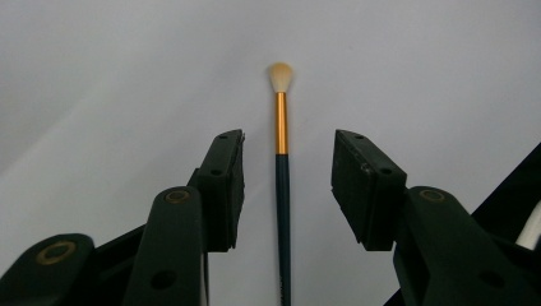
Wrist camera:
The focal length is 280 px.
grip width for the pale bristle tuft ... 0.5 in.
